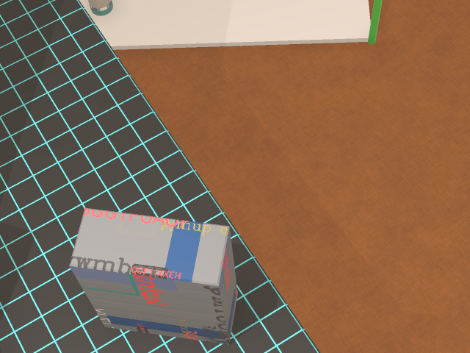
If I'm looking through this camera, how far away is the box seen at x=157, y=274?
About 37.5cm from the camera.

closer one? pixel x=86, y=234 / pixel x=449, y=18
Looks like pixel x=86, y=234.

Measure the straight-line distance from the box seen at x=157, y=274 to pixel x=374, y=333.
~103.2cm

